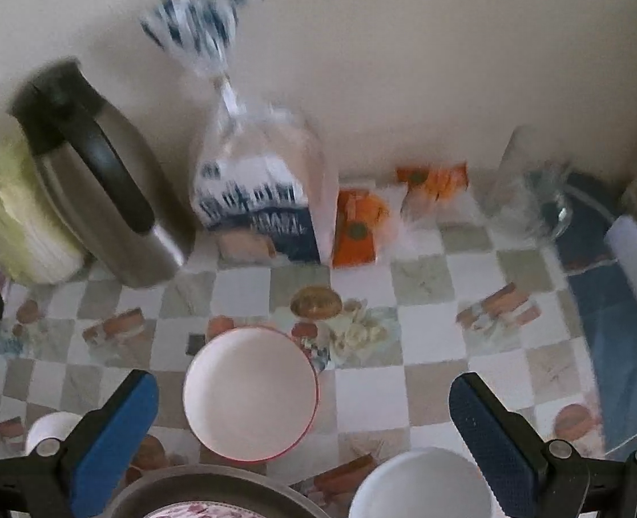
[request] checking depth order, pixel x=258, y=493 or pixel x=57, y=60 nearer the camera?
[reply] pixel x=258, y=493
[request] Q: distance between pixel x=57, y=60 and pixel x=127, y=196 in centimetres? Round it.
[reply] 22
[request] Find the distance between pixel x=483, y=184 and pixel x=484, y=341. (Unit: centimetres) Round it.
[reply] 21
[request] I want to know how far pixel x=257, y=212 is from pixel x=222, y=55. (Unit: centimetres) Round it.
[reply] 15
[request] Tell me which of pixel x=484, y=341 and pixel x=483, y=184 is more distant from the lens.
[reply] pixel x=483, y=184
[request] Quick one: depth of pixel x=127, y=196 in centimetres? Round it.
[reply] 25
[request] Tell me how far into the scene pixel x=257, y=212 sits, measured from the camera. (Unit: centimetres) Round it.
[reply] 31
